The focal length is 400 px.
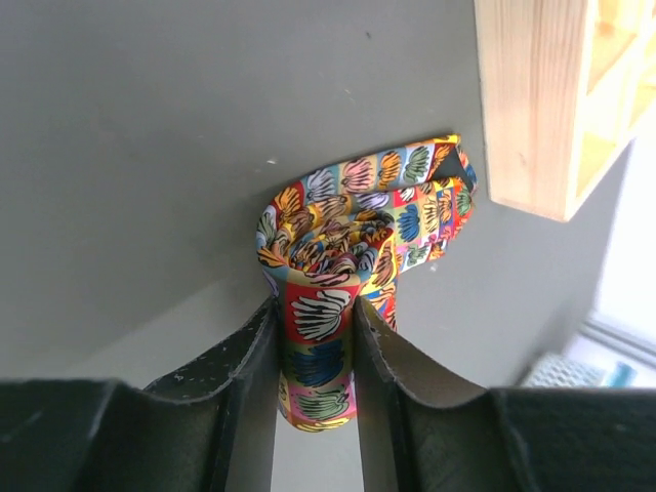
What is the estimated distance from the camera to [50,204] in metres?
0.111

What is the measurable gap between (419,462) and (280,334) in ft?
0.215

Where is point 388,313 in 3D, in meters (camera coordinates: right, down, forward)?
(0.026, 0.027, 0.168)

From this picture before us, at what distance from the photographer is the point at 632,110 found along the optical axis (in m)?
0.276

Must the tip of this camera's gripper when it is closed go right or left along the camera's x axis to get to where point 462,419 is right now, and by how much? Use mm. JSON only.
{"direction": "right", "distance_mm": 17}

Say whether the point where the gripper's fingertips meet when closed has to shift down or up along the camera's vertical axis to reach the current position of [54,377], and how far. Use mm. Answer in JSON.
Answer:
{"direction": "down", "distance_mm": 21}

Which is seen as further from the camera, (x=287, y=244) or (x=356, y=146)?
(x=356, y=146)

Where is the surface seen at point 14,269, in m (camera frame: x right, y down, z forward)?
(-0.087, 0.005, 0.111)

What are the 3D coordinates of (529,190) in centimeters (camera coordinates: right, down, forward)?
(13.0, -3.8, 25.8)

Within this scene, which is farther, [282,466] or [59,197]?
[282,466]

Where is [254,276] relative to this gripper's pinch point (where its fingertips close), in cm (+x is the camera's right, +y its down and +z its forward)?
(-2.7, -0.9, 2.1)

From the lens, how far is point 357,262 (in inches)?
5.62

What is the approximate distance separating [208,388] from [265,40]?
0.117 m

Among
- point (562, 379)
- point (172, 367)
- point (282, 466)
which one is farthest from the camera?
point (562, 379)

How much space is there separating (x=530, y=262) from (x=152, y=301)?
1.236ft

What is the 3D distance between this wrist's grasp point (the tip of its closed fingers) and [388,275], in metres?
0.033

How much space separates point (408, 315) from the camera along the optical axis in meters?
0.272

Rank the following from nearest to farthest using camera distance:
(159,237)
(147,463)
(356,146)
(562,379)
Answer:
1. (147,463)
2. (159,237)
3. (356,146)
4. (562,379)

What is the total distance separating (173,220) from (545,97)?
195 mm

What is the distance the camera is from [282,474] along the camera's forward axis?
24.0 cm

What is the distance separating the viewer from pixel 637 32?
226 mm

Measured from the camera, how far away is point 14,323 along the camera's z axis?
11.6 centimetres

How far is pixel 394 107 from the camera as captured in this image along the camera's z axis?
0.626ft

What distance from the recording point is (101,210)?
12.1 cm

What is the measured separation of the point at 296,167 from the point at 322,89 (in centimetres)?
3.2

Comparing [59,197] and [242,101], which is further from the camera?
[242,101]

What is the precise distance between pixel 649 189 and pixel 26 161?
664 mm
